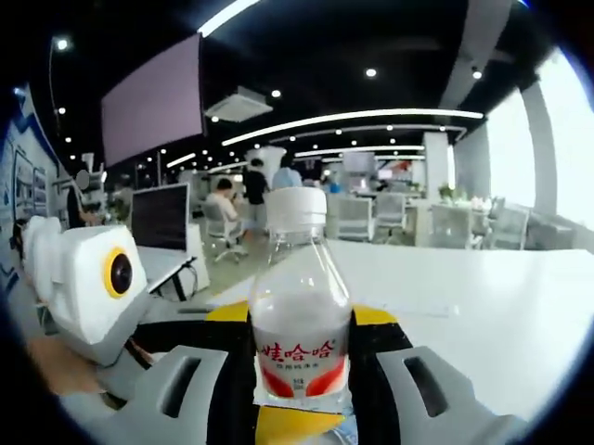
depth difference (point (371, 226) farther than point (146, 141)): 1.99 m.
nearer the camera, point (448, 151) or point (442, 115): Point (442, 115).
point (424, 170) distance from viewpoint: 4.59 m.
